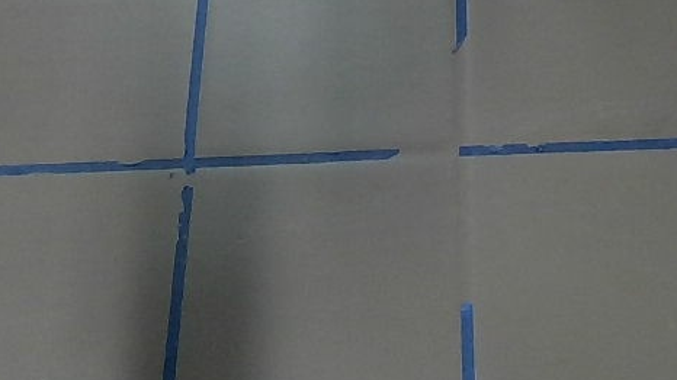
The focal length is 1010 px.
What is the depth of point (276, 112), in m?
0.91
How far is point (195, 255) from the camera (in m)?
0.86
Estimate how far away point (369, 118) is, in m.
0.90
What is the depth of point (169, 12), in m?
0.96
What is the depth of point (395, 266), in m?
0.84
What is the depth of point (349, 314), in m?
0.83
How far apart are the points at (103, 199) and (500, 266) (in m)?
0.35
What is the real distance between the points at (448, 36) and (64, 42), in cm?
36.1
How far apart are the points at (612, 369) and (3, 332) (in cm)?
49.7
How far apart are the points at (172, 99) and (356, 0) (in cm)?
19.3
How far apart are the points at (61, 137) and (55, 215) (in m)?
0.08
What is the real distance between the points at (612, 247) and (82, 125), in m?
0.48
